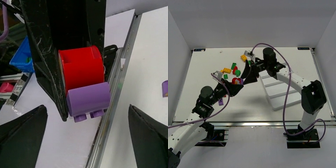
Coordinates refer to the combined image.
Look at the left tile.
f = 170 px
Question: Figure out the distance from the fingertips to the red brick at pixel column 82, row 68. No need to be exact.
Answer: 0.03 meters

